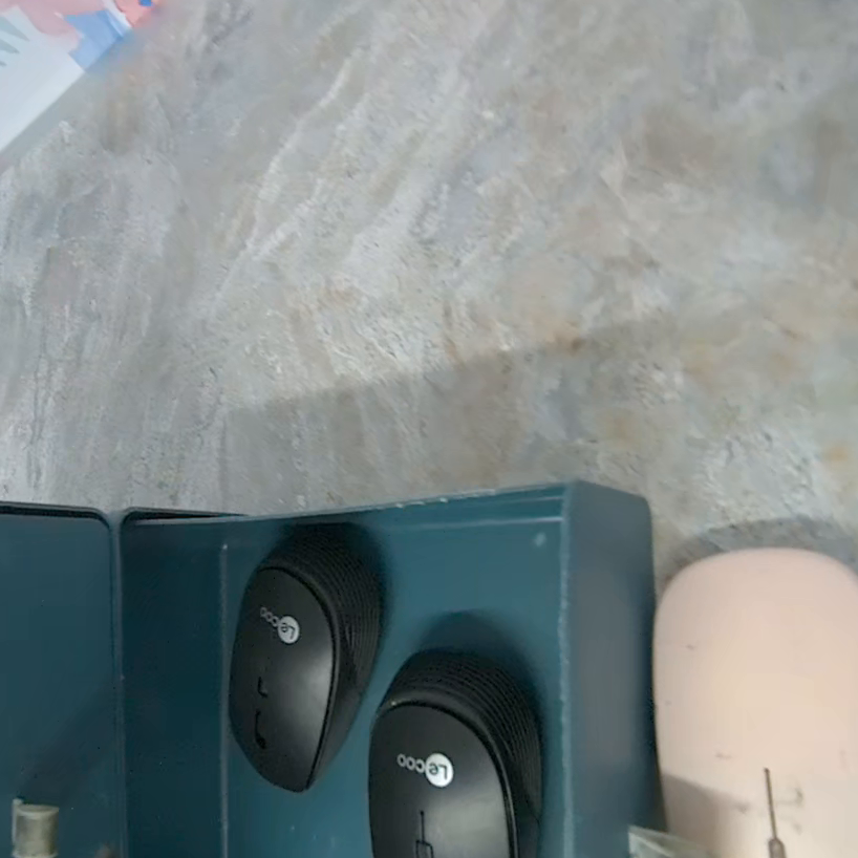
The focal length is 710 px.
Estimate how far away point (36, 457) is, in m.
0.453
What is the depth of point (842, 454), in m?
0.194
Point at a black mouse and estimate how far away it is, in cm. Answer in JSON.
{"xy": [308, 625], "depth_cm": 26.8}
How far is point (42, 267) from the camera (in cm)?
46.1
